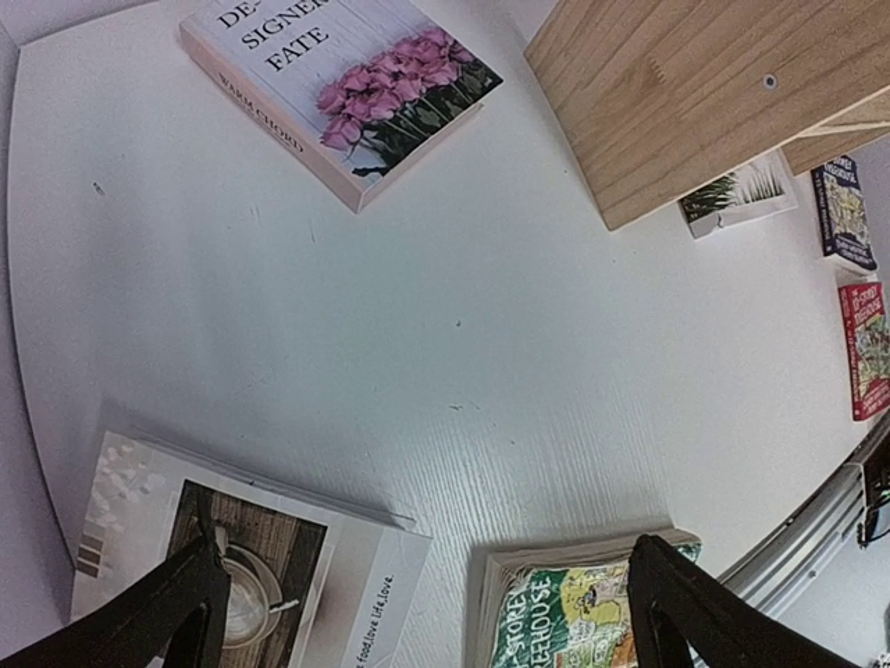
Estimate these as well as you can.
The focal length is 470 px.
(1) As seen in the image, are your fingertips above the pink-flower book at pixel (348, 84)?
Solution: No
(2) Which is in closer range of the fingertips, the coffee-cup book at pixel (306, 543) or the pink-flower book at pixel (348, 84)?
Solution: The coffee-cup book
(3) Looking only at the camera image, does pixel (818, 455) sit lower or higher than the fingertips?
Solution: Higher
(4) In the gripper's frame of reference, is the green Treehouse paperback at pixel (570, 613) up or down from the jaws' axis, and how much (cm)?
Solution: Down 25.1 cm
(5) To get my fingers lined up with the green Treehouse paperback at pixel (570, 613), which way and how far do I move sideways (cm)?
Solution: Right 10.9 cm
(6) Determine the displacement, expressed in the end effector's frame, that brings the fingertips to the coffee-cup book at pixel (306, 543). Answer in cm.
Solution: Left 7.8 cm, down 14.8 cm and forward 12.1 cm
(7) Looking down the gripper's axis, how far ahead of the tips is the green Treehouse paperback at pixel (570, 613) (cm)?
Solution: 12.8 cm
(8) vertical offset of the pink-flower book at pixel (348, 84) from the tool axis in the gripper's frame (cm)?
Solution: Up 11.4 cm
